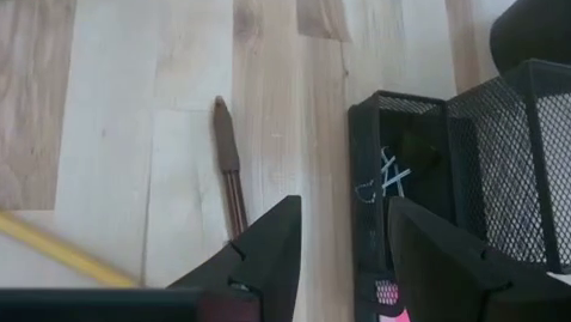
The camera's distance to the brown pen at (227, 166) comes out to 8.7 inches.
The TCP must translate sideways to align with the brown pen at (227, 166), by 2.3 inches left.
